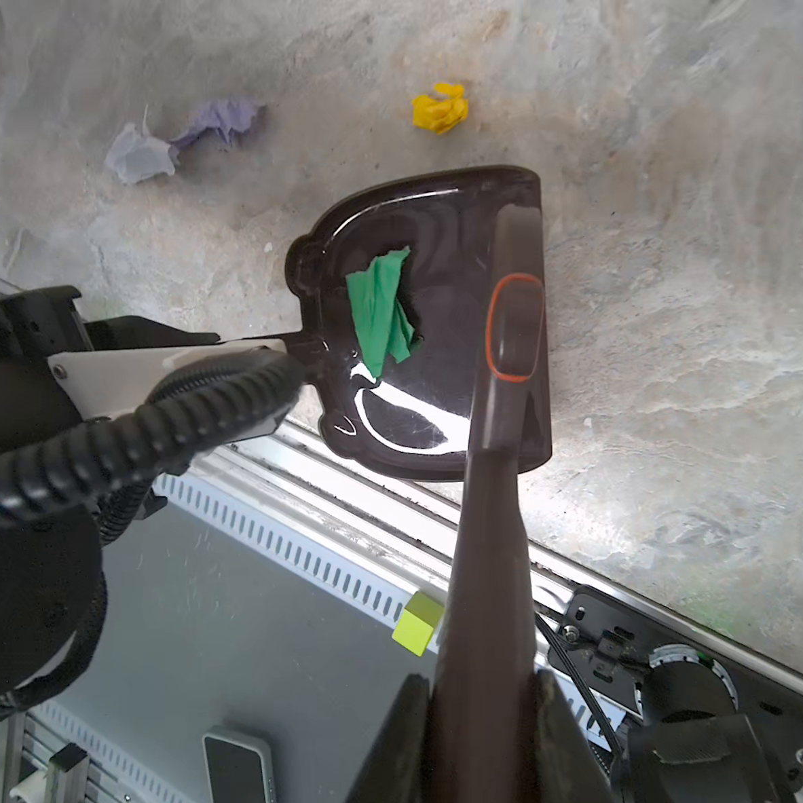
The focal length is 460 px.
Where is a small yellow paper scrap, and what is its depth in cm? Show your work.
Location: (438, 114)
Opposite edges: (415, 124), (463, 93)
Span in the image = √((463 - 415)² + (124 - 93)²) = 57 px
True span ≈ 4.0 cm
Distance = focal length × true span / span in the image = 460 × 4.0 / 57 = 32.3 cm
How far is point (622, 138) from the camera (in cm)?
30.7
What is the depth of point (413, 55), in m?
0.335
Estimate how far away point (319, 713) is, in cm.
46.2
